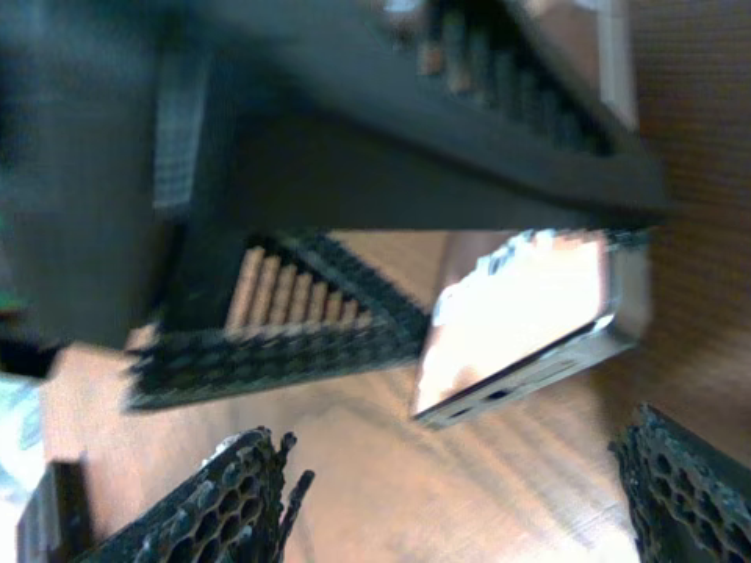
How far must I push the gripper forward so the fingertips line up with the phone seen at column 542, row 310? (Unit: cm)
about 1.7 cm
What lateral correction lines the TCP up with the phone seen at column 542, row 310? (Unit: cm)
2.1 cm to the right
